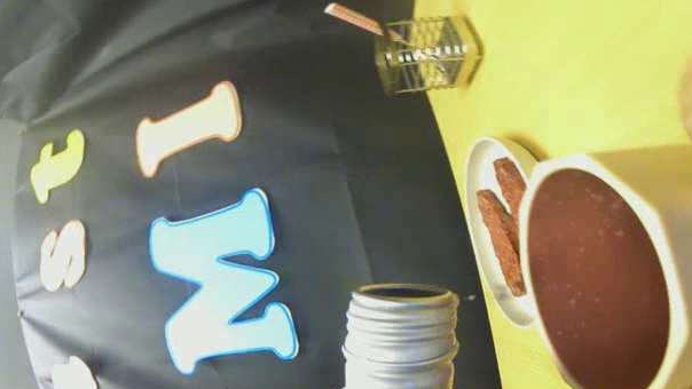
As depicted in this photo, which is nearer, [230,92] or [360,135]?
[360,135]

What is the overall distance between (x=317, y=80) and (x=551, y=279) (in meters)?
0.739

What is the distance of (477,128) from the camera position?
18.68 inches

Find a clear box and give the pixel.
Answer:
(430, 55)

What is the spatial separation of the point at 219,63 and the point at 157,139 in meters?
0.251

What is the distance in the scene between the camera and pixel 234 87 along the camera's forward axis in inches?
31.80

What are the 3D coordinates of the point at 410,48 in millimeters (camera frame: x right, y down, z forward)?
(72, -216, 438)

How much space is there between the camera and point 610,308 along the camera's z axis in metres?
0.103

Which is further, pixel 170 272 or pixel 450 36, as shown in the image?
pixel 170 272

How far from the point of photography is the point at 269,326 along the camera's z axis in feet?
2.031

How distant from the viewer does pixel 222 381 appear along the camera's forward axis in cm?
60.5

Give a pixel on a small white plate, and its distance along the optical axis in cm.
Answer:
(484, 171), 41.5 cm

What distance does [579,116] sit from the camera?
23.8 cm

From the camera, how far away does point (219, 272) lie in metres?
0.670

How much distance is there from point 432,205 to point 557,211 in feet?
1.761

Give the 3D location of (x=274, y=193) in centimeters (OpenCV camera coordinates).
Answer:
(-13.4, -0.5, 70.3)

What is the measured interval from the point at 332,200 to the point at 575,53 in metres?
0.511

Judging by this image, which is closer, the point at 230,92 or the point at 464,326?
the point at 464,326

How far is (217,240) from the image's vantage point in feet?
2.276
